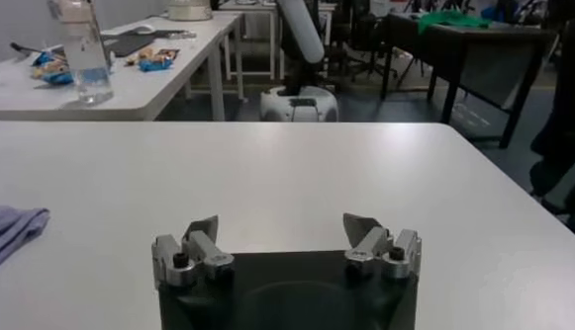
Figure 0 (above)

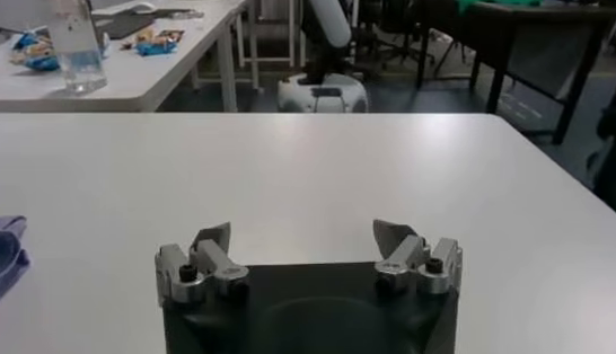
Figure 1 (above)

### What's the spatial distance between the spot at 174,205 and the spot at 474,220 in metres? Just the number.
0.297

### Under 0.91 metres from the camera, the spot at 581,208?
yes

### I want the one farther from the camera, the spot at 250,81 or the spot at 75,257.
spot at 250,81

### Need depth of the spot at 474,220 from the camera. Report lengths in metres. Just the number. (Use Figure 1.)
0.359

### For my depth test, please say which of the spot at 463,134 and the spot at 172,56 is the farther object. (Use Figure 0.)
spot at 463,134

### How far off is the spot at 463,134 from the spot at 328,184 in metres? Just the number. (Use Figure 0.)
2.356

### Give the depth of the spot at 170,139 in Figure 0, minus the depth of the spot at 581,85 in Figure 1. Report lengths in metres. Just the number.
-1.497

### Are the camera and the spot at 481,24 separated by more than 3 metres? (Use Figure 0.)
no

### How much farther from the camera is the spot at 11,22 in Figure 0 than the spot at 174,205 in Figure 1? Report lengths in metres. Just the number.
1.588

